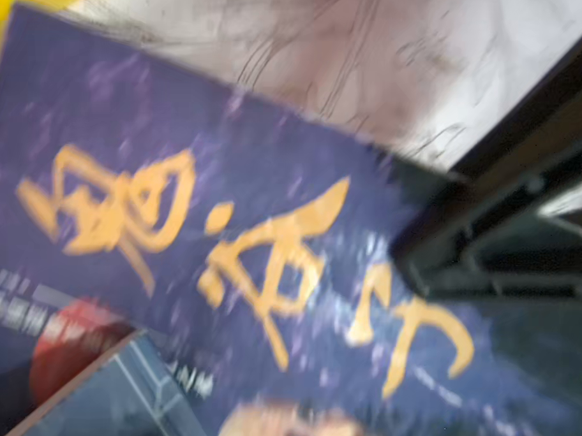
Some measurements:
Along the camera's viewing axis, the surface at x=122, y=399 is 0.093 m out.
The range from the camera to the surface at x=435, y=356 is 0.131 m.
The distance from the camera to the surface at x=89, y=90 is 0.104 m.
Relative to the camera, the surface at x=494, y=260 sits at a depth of 0.118 m.
